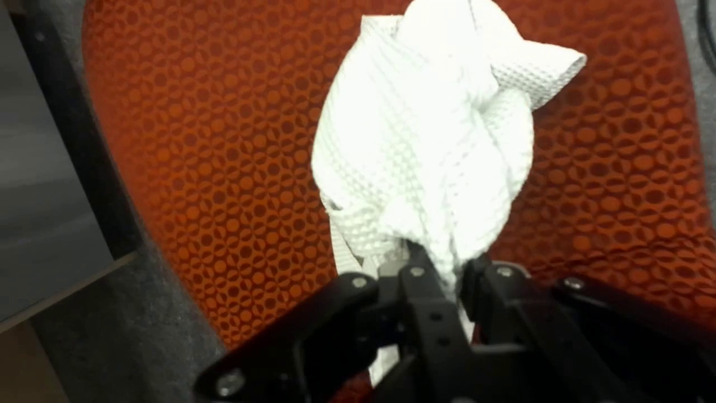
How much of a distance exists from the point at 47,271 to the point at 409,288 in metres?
0.985

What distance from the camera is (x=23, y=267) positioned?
808 mm

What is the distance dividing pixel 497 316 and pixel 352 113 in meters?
0.093

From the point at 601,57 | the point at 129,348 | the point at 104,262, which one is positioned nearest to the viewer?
the point at 601,57

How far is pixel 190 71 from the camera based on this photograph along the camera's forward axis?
1.242ft

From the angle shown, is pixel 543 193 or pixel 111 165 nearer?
pixel 543 193

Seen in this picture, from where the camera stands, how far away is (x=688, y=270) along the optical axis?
12.80 inches

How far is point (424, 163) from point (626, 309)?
73 mm

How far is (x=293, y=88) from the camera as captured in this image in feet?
1.246

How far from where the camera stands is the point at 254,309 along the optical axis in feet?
1.385

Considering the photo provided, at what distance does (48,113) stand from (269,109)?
0.789 metres

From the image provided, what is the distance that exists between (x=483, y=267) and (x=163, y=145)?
35.2 cm

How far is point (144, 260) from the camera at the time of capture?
1087 mm

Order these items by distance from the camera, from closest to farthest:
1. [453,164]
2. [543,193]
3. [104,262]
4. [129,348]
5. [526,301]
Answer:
[526,301], [453,164], [543,193], [104,262], [129,348]

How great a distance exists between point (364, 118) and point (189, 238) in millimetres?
307

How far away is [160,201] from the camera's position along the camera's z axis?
40.1cm

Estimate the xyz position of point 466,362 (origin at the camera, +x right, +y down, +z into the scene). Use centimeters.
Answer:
(2.1, 3.2, 8.1)

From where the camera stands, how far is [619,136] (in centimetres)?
32.2

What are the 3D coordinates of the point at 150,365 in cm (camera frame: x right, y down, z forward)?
(-60.5, 47.0, 118.7)

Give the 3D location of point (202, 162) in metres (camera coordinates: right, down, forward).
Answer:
(-0.150, -0.039, 0.393)

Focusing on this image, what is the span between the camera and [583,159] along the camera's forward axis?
33.5cm

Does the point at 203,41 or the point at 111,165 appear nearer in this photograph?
the point at 203,41

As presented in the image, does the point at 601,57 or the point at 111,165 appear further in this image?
the point at 111,165
